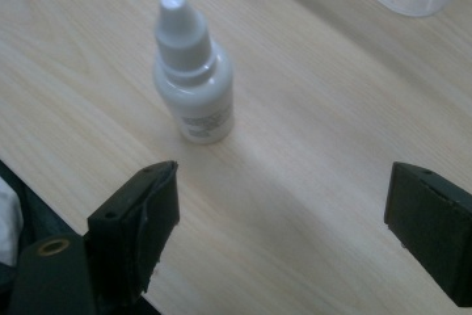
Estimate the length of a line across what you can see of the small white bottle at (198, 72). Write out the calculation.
True size ≈ 2.8 cm
Endpoints: (154, 72), (231, 72)
Apparent size = 231 - 154 = 77 px
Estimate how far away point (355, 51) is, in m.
0.171
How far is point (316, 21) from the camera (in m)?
0.175
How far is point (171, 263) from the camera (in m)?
0.137
